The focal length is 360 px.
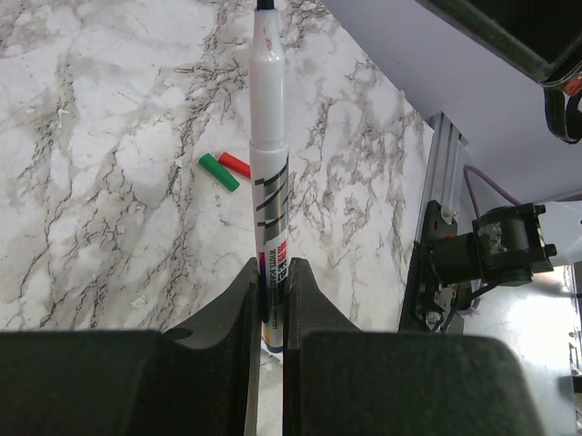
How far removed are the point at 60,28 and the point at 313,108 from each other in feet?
0.869

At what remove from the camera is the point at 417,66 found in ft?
1.970

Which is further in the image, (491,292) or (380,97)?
(491,292)

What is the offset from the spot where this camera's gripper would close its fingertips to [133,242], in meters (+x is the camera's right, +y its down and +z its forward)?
(-0.114, -0.003, 0.118)

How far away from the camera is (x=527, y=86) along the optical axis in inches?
22.41

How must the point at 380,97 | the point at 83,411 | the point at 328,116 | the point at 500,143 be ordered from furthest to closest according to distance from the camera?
the point at 500,143
the point at 380,97
the point at 328,116
the point at 83,411

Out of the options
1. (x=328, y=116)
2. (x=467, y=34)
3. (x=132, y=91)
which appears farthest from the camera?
(x=328, y=116)

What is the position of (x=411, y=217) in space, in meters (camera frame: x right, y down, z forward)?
(0.167, -0.008, 0.509)

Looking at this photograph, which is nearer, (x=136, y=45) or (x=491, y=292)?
(x=136, y=45)

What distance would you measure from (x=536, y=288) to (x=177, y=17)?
2.588ft

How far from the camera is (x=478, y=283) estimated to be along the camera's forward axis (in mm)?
569

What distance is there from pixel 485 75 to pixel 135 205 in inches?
22.69

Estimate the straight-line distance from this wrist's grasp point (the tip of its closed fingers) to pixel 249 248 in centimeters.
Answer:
18.2

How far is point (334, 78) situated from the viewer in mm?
489

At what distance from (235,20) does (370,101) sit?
225 mm

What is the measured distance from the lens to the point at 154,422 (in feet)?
0.099

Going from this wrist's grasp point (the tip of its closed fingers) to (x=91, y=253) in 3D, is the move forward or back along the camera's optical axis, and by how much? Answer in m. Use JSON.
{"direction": "forward", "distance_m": 0.098}

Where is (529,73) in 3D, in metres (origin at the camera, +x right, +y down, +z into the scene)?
(0.057, -0.037, 0.086)

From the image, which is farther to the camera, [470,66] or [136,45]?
[470,66]

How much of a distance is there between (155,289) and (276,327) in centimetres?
21.5

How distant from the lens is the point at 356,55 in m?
0.544

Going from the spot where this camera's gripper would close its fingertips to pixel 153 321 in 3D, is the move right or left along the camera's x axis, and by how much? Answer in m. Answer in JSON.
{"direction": "left", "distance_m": 0.096}

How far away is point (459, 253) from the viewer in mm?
457

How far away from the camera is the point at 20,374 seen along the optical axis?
0.032 m

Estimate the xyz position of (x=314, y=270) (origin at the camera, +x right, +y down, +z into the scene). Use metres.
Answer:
(0.020, 0.049, 0.369)

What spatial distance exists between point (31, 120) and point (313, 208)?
10.16 inches

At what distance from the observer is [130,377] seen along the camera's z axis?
0.105ft
